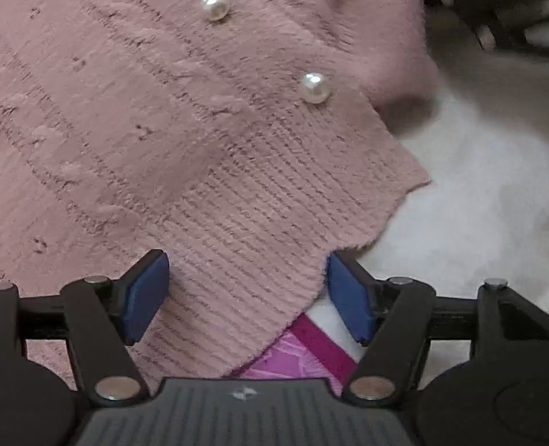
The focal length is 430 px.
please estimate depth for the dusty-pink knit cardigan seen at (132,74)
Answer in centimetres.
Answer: 17.6
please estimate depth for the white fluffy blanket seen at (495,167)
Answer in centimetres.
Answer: 17.0
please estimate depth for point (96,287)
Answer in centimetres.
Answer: 10.1
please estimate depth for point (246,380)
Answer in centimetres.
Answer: 6.7
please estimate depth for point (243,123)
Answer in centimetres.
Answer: 17.8
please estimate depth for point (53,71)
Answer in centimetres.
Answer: 17.4
